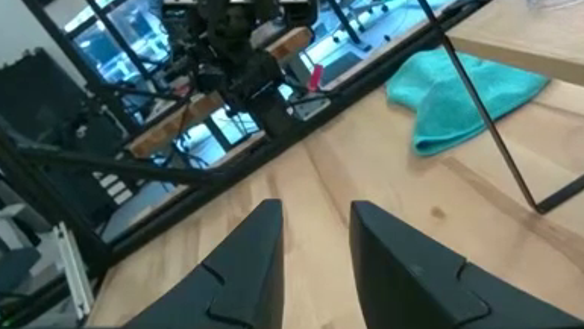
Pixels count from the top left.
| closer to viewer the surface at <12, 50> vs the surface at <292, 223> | surface at <292, 223> |
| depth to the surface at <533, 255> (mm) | 321 |
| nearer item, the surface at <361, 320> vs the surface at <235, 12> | surface at <361, 320> |
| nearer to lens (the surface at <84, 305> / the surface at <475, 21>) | surface at <475, 21> |
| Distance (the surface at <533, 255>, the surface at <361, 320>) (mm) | 125 |
